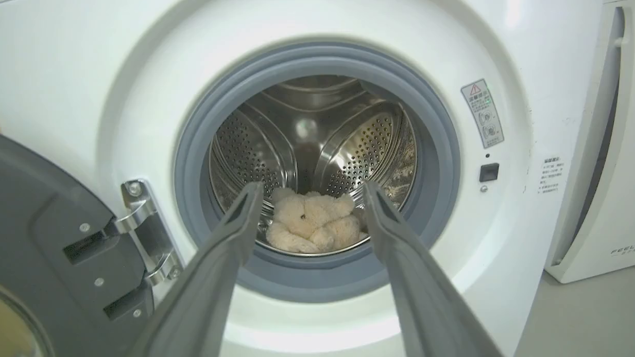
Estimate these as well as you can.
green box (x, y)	Not visible
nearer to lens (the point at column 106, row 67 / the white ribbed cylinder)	Not visible
